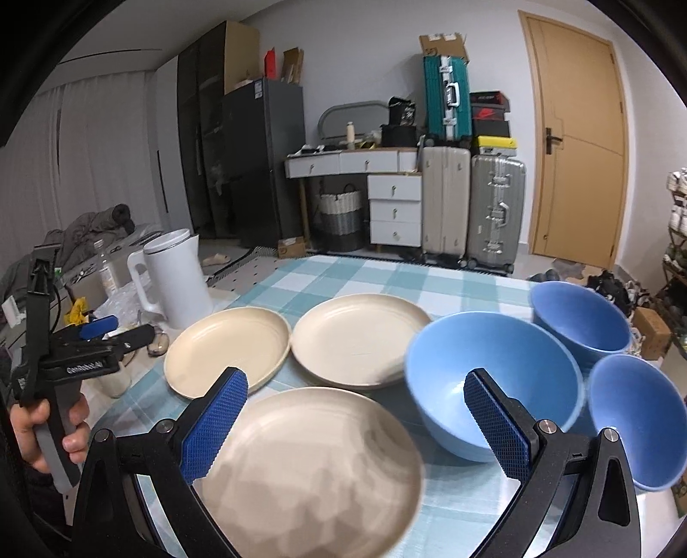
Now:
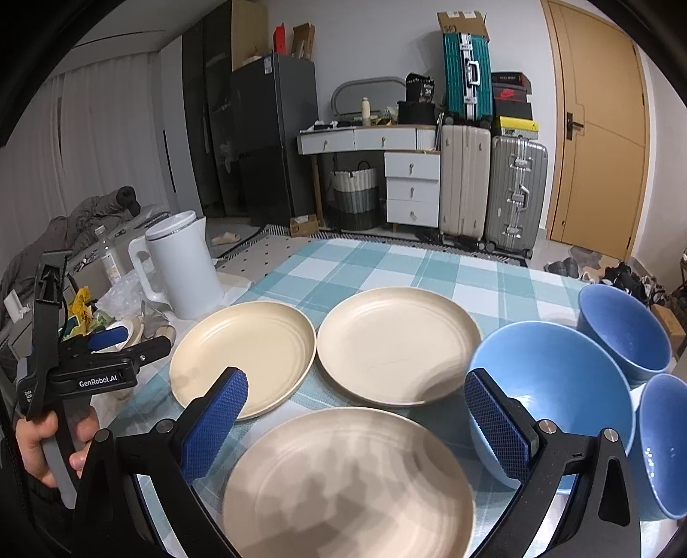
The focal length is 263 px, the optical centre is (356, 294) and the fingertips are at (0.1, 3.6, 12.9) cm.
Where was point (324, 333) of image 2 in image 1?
[298, 331]
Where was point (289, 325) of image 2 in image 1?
[269, 326]
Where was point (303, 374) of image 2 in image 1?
[277, 364]
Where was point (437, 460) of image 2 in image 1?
[393, 434]
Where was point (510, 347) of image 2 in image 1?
[450, 335]
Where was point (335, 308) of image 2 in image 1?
[310, 311]
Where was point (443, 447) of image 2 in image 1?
[398, 424]
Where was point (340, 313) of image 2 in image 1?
[314, 315]
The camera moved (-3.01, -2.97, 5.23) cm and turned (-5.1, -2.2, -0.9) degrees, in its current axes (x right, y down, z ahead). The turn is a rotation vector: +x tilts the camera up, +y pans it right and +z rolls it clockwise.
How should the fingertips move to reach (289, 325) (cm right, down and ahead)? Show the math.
Match in image 1: (269, 326)
Lens distortion: small
With the camera's turn undone = (269, 326) rotated by (5.1, 2.2, 0.9) degrees = (280, 301)
Shift in y = 301 − 325 = -24 px
Pixels from centre = 301 − 294 = 7 px
Depth = (focal length × move down − pixels from centre × move ahead) ÷ shift = (263 × (-2.97) − 7 × 5.23) ÷ (-24) = (-781.11 − 36.61) ÷ (-24) = -817.72 ÷ (-24) = 34.1 cm
Right of the camera ≈ -9.0 cm
Down from the camera ≈ 4.1 cm
From the fingertips = (right, down, depth) − fingertips = (-9.0, 4.1, 34.1) − (0.1, 3.6, 12.9) = (-9.1, 0.5, 21.2) cm
Between the fingers? no
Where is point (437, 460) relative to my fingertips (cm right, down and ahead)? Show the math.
Match in image 1: (393, 434)
Lens distortion: too large to triangulate
Estimated depth ≈ 18.1 cm
Right of the camera ≈ 6.8 cm
Down from the camera ≈ 13.9 cm
From the fingertips = (right, down, depth) − fingertips = (6.8, 13.9, 18.1) − (0.1, 3.6, 12.9) = (6.7, 10.3, 5.2) cm
Between the fingers? no
